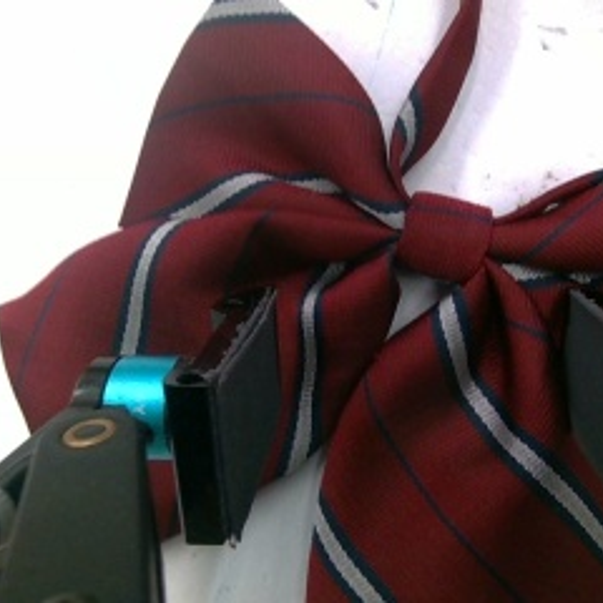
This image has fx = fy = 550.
<question>Determine whether the knot at pixel [445, 237] is narrower than 2.8 cm.
A. Yes B. No</question>
<answer>A. Yes</answer>
